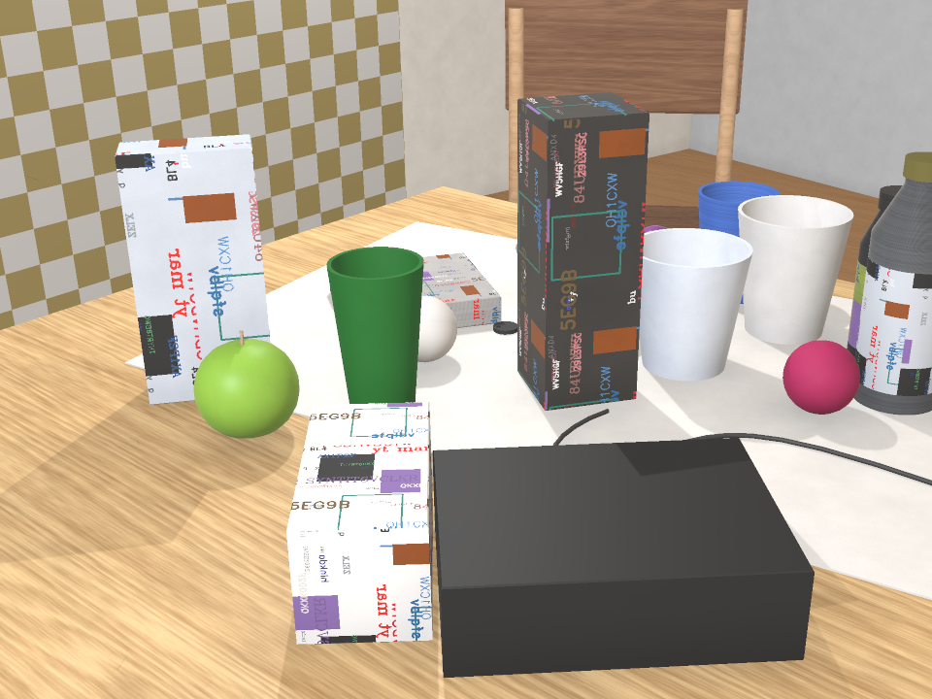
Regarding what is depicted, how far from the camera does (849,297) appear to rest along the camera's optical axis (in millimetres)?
1036

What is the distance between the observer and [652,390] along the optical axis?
0.87 meters

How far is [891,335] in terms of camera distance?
80.8 cm

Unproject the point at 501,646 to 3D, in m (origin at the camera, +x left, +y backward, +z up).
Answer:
(-0.017, -0.573, -0.145)

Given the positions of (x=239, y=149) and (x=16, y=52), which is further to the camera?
(x=16, y=52)

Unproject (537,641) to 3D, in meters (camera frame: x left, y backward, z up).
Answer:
(-0.035, -0.573, -0.143)

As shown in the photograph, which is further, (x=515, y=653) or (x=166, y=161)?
(x=166, y=161)

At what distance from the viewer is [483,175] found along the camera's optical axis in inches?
151.49

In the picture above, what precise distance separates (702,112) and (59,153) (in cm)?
131.7

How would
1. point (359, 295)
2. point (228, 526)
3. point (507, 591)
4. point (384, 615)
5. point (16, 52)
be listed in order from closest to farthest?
point (507, 591) < point (384, 615) < point (228, 526) < point (359, 295) < point (16, 52)

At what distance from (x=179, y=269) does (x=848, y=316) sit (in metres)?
0.55

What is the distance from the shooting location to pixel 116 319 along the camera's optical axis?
3.339 ft

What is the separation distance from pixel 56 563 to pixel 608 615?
32.5 centimetres

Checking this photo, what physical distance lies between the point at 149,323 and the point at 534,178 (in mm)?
292

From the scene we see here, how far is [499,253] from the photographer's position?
115.4 cm

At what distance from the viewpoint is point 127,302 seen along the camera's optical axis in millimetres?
1055

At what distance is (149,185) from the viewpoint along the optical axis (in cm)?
79.7
